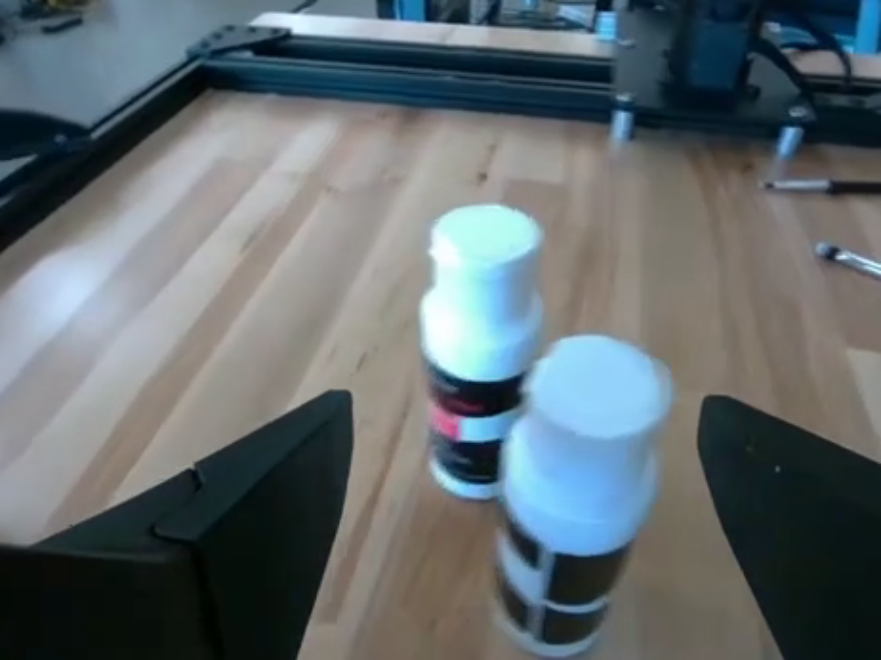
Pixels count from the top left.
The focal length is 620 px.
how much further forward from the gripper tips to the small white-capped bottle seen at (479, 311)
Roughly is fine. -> I'd say 2 inches.
